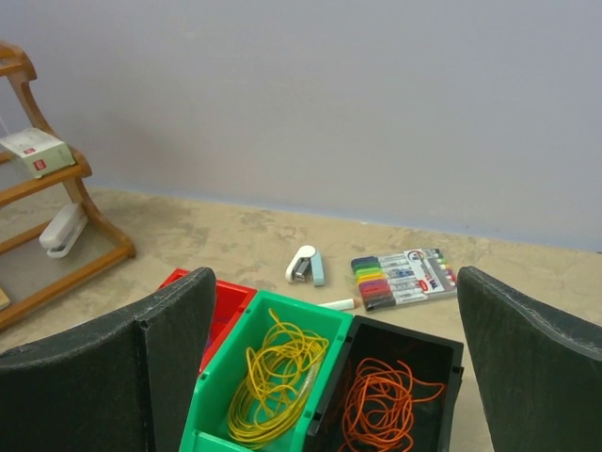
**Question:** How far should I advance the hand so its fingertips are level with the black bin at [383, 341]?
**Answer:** 10.5 centimetres.

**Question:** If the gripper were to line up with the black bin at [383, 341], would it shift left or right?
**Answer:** Right.

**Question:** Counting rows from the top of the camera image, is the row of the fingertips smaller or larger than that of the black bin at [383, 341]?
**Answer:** Smaller.

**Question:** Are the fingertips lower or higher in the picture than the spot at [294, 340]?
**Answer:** Higher.

